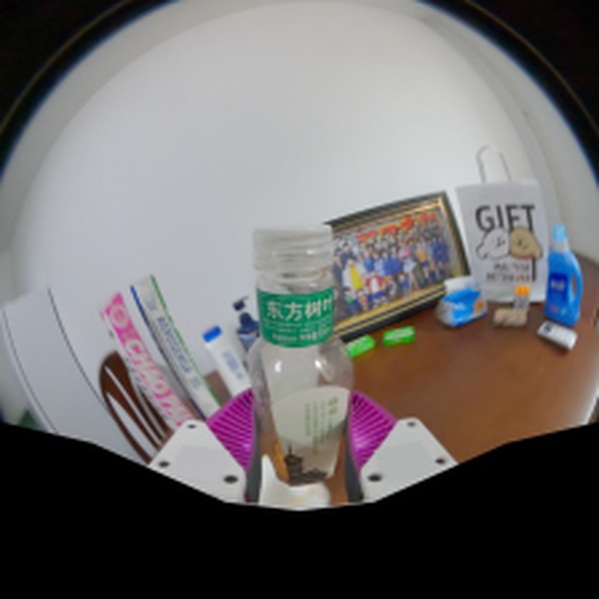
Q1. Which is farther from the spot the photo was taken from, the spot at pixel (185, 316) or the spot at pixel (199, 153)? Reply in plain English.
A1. Of the spot at pixel (185, 316) and the spot at pixel (199, 153), the one farther from the camera is the spot at pixel (185, 316).

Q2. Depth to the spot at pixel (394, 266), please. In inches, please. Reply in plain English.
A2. The spot at pixel (394, 266) has a depth from the camera of 25.9 inches.

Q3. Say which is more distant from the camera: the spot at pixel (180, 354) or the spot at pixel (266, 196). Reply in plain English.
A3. Given the spot at pixel (180, 354) and the spot at pixel (266, 196), the farther one from the lens is the spot at pixel (266, 196).

